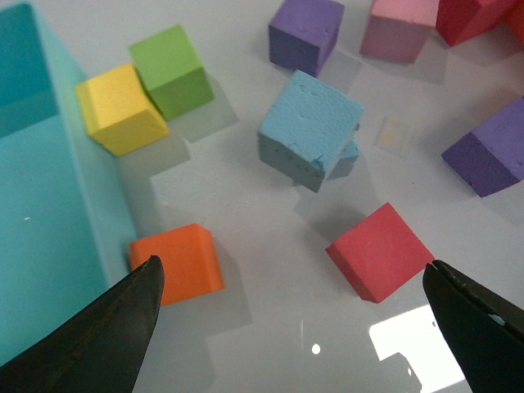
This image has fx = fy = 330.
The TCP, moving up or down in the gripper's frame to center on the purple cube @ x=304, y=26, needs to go 6 cm up.
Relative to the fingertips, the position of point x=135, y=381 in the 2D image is lower.
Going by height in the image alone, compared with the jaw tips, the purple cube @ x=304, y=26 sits higher.
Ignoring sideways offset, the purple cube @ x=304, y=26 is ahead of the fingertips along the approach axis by 30 cm.
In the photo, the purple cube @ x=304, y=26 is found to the right of the gripper.
